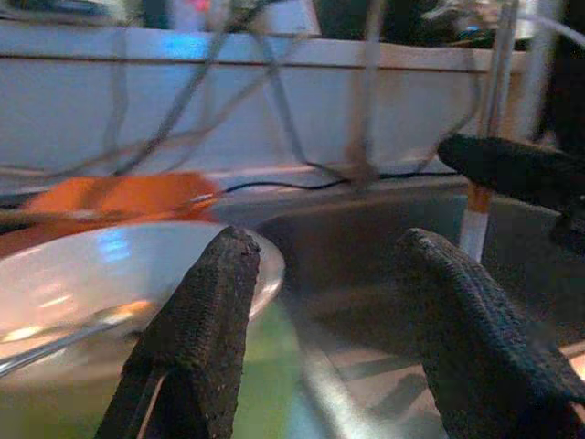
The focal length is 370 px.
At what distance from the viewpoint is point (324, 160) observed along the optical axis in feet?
2.034

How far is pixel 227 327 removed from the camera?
0.071m

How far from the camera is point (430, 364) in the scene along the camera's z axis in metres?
0.079

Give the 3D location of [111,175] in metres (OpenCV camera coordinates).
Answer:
(-0.246, -0.061, 0.501)

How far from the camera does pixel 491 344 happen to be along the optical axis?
2.38 inches

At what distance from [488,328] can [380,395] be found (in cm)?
16.9

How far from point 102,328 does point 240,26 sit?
0.443 meters

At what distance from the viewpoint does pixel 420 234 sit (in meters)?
0.092

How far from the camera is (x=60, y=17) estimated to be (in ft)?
1.357

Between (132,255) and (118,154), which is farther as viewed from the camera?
(118,154)

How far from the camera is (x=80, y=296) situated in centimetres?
22.5

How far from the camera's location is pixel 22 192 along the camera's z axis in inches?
18.66

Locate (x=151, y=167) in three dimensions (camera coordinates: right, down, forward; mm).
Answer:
(-200, -73, 523)

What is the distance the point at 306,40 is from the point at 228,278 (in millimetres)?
528

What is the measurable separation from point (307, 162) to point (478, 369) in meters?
0.562

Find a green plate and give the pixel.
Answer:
[256, 403]

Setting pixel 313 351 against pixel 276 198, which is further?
pixel 276 198

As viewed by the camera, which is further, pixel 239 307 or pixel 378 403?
pixel 378 403
